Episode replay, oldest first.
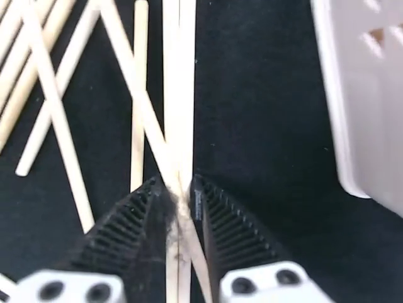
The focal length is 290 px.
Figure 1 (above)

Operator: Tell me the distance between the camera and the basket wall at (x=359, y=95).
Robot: 12.4 centimeters
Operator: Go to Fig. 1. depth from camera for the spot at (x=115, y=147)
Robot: 14.1 centimeters
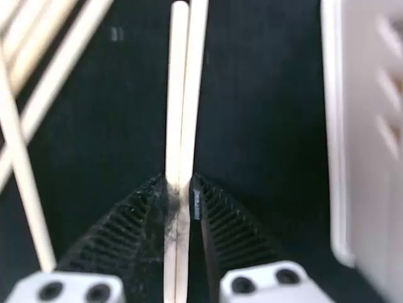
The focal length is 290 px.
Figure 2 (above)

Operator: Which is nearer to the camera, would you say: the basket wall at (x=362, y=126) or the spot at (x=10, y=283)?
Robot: the basket wall at (x=362, y=126)
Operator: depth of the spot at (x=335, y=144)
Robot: 12.3 centimeters
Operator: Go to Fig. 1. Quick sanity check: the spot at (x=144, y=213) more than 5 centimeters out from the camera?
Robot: yep
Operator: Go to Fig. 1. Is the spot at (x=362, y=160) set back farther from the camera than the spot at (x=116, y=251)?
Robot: yep
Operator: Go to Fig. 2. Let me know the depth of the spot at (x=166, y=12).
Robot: 10.5 centimeters
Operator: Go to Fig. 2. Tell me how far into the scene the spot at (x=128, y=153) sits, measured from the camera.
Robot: 12.0 centimeters
